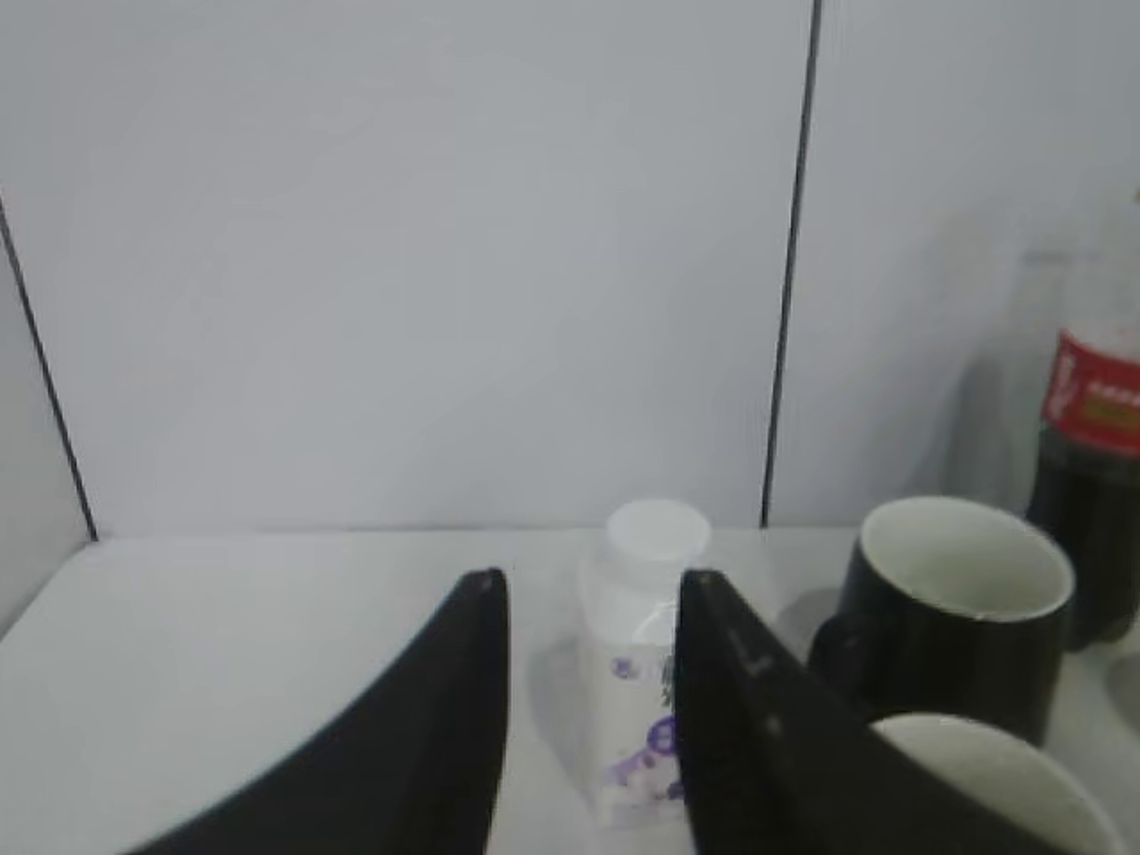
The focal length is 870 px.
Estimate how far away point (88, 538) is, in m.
0.510
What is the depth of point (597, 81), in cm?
41.2
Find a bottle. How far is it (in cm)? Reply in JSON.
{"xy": [1087, 485], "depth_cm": 39.4}
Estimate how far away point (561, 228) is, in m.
0.442
